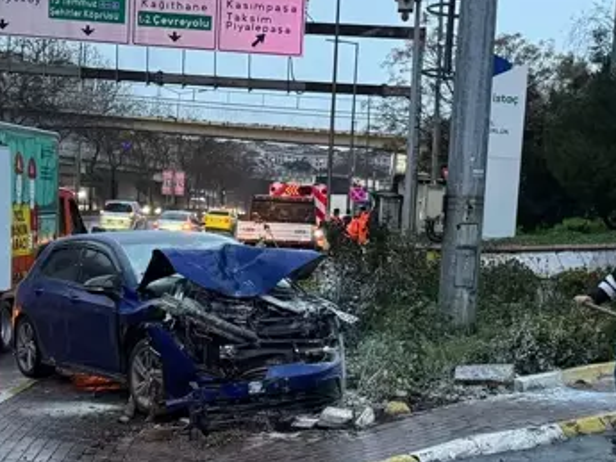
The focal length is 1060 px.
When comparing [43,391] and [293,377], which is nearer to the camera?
[293,377]

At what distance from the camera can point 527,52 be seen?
5590 cm

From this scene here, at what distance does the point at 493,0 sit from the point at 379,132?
175ft

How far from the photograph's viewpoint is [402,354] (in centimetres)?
1002

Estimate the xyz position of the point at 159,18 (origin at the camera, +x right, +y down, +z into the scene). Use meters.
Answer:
(-4.03, -5.78, 28.71)

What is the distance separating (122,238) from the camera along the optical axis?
1075 cm

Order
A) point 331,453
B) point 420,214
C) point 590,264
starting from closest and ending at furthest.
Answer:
point 331,453
point 590,264
point 420,214

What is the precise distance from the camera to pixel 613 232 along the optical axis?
94.2ft

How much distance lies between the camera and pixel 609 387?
1027cm

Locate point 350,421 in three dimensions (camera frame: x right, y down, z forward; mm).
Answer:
(346, 1547, 8569)

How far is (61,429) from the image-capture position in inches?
339

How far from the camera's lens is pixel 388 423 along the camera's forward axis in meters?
8.71

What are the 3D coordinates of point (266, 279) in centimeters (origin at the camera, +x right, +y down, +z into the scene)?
(-35, 40, 885)

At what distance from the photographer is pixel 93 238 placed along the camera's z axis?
35.2 feet

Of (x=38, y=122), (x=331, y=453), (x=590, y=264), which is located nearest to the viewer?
(x=331, y=453)

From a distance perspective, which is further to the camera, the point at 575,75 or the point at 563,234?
the point at 575,75

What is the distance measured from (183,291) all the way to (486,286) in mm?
5525

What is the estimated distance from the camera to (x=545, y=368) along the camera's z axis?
1075 centimetres

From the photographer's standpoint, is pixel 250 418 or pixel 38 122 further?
pixel 38 122

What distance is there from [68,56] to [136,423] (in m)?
34.9

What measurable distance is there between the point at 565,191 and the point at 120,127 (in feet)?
84.4

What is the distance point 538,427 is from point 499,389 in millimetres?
1638

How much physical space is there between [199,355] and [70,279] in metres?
2.73
